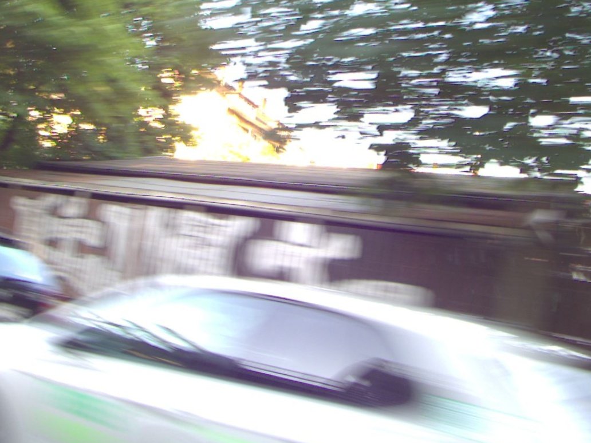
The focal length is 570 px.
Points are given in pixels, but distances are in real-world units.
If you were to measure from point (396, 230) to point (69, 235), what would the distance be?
5666 mm

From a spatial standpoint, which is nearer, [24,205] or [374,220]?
[374,220]

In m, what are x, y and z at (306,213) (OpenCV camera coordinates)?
(0.13, -0.10, 7.43)

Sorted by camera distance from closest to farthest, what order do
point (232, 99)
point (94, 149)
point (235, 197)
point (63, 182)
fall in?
point (232, 99) → point (235, 197) → point (63, 182) → point (94, 149)

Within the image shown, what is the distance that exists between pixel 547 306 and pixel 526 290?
3.35 ft

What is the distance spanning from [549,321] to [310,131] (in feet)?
10.0

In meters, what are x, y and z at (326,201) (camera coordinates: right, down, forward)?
(0.43, -0.28, 8.21)

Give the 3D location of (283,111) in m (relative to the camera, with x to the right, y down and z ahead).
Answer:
(-0.09, -0.75, 4.04)

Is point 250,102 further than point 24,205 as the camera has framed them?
No

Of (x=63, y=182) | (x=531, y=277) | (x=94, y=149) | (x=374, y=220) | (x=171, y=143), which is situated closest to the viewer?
(x=531, y=277)

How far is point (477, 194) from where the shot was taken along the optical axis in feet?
26.7

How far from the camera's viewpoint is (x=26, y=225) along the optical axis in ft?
32.6

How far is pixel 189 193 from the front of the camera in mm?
8716

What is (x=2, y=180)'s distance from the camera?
413 inches

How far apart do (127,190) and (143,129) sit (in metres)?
8.70

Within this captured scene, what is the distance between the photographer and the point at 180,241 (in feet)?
27.3

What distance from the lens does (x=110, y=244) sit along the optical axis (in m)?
8.95

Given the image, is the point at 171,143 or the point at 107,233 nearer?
the point at 107,233

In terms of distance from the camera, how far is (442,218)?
6874mm

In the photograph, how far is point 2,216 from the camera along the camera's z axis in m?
10.3

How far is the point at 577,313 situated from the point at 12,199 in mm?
9293

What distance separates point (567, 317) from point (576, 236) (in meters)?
8.69

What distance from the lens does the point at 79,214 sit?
9434 millimetres
